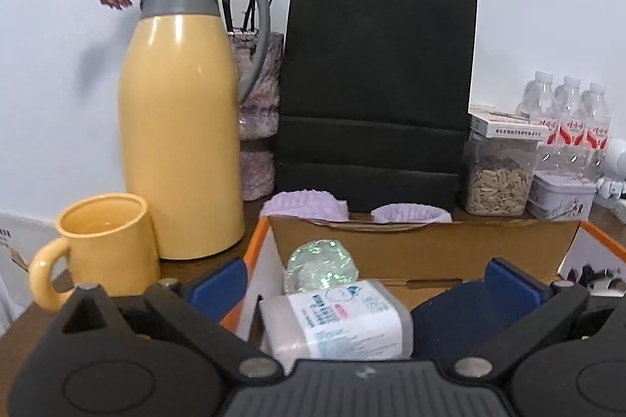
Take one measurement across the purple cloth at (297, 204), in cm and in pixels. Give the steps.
True size ≈ 8.4 cm
Opposite edges: (266, 202), (347, 208)
Size in pixels = √((347 − 266)² + (208 − 202)²) = 81 px
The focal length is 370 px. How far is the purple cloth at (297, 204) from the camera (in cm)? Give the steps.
Depth = focal length × true size ÷ size in pixels = 370 × 8.4 ÷ 81 = 38.4 cm
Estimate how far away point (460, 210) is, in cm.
53.2
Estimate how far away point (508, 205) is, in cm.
51.1
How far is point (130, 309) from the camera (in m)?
0.079
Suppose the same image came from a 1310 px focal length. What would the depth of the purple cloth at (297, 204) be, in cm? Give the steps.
Depth = focal length × true size ÷ size in pixels = 1310 × 8.4 ÷ 81 = 135.9 cm
